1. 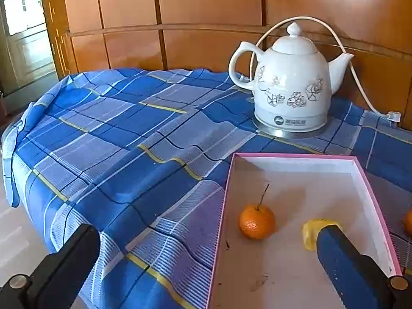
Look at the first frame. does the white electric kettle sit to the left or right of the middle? right
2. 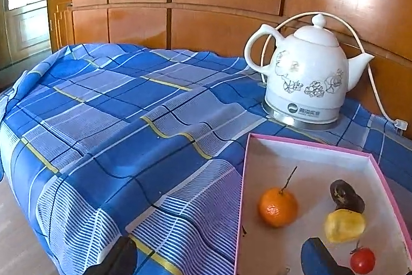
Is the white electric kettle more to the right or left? right
